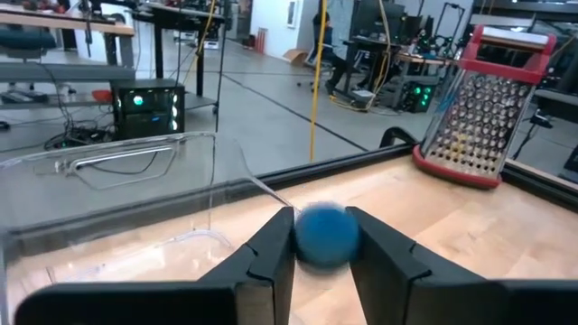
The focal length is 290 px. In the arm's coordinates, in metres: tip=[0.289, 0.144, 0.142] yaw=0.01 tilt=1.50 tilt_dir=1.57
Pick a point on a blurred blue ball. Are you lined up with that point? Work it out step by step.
Blurred blue ball: at (326, 236)
Spot straight below the gripper: below the image
Offset right in the image ≈ -0.001 m
Offset up in the image ≈ -0.023 m (measured parallel to the ground, though from here the point appears above the landing spot)
Image right, in the arm's axes = (cos(yaw), sin(yaw)) = (cos(0.01), sin(0.01)) = (1.000, 0.010)
Image up, in the arm's axes = (-sin(yaw), cos(yaw)) = (-0.010, 1.000)
Move = offset right × image right + offset up × image up = -0.001 × (1.000, 0.010) + (-0.023) × (-0.010, 1.000) = (-0.001, -0.023) m
New position = tip + move = (0.289, 0.144) + (-0.001, -0.023) = (0.288, 0.121) m
Distance to move = √((-0.001)² + (-0.023)²) = 0.023 m
Lined up (within 0.02 m)? 0.023 ≥ 0.02, so no
